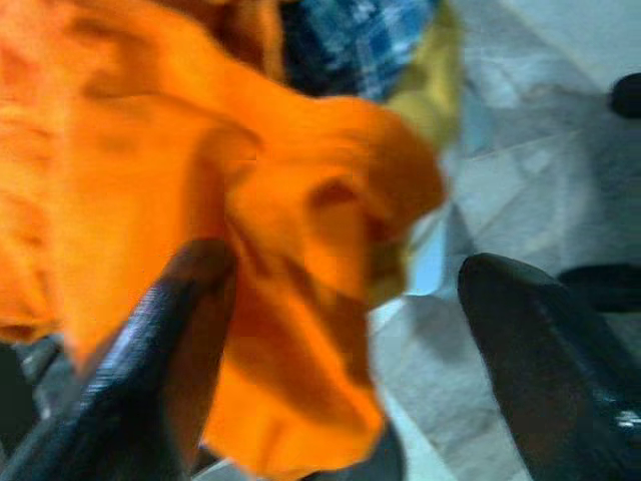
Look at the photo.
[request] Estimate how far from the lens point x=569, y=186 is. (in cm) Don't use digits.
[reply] Sixty-two centimetres.
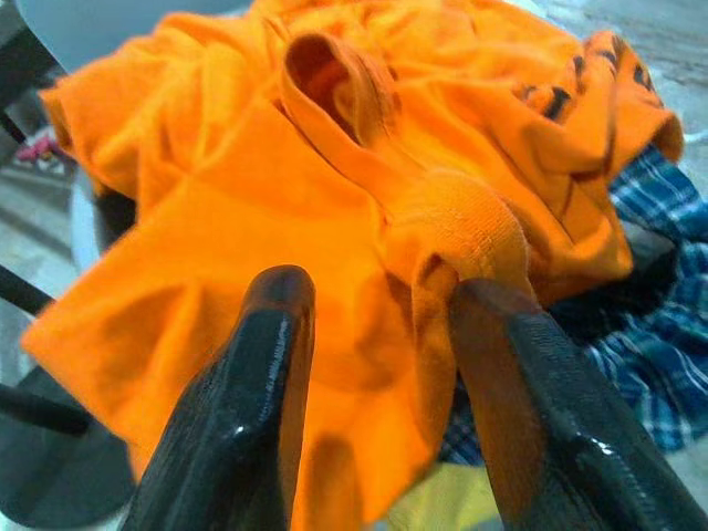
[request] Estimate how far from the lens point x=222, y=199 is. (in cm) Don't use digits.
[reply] Sixteen centimetres.
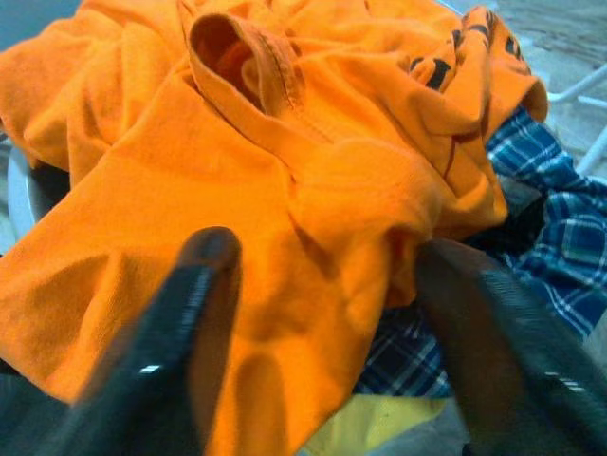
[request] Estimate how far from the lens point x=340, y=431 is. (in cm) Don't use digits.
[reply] Fifteen centimetres.
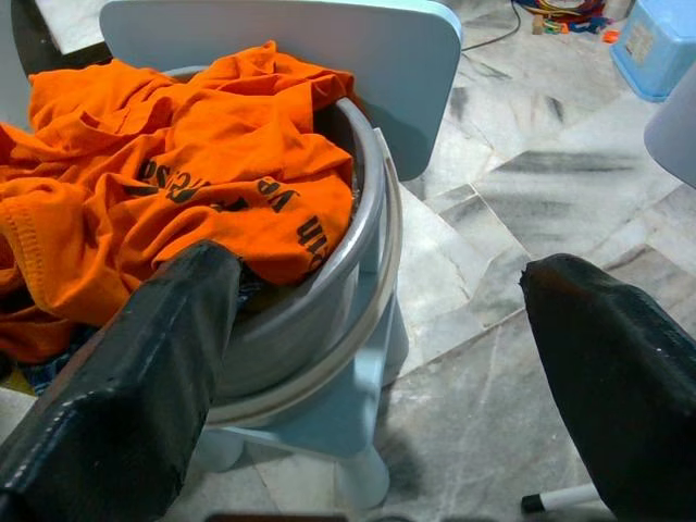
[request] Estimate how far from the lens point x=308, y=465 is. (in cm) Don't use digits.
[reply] Seventy-seven centimetres.
